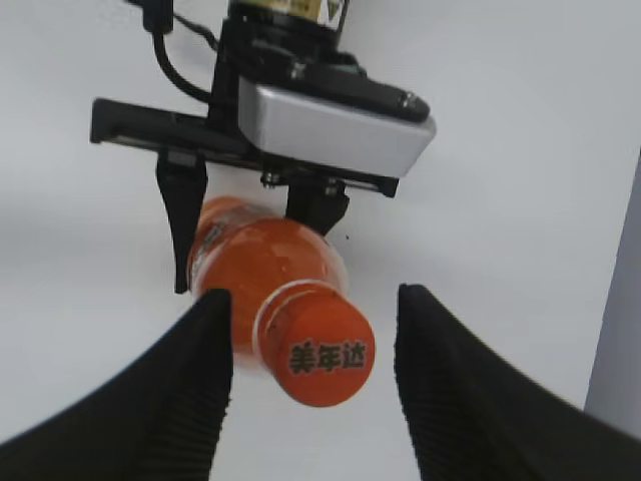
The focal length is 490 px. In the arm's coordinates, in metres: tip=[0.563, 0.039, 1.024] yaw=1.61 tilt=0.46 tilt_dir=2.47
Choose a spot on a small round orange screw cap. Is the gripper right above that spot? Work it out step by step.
Small round orange screw cap: at (327, 353)
Going straight down, the gripper lands at: (299, 309)
Offset right in the picture ≈ 0.007 m
Offset up in the picture ≈ -0.012 m
Picture right, in the arm's axes = (cos(yaw), sin(yaw)) = (cos(1.61), sin(1.61)) = (-0.039, 0.999)
Picture up, in the arm's axes = (-sin(yaw), cos(yaw)) = (-0.999, -0.039)
Move = offset right * picture right + offset up * picture up = 0.007 * (-0.039, 0.999) + (-0.012) * (-0.999, -0.039) = (0.012, 0.007) m
New position = tip + move = (0.563, 0.039) + (0.012, 0.007) = (0.575, 0.046) m
Distance to move = sqrt(0.012^2 + 0.007^2) = 0.014 m
Lined up (within 0.02 m)? 0.014 < 0.02, so yes
